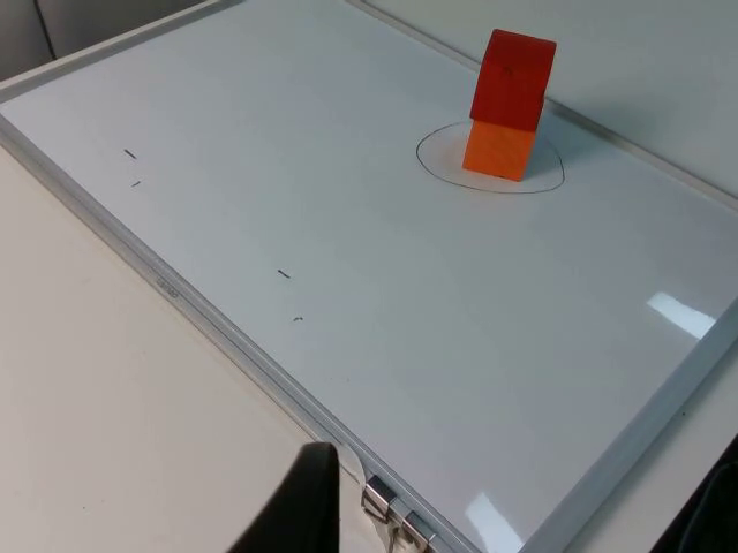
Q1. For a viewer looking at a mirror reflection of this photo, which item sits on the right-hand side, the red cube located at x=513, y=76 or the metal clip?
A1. the metal clip

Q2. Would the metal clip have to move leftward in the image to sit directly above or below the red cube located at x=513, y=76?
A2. no

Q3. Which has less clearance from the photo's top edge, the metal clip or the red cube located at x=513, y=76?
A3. the red cube

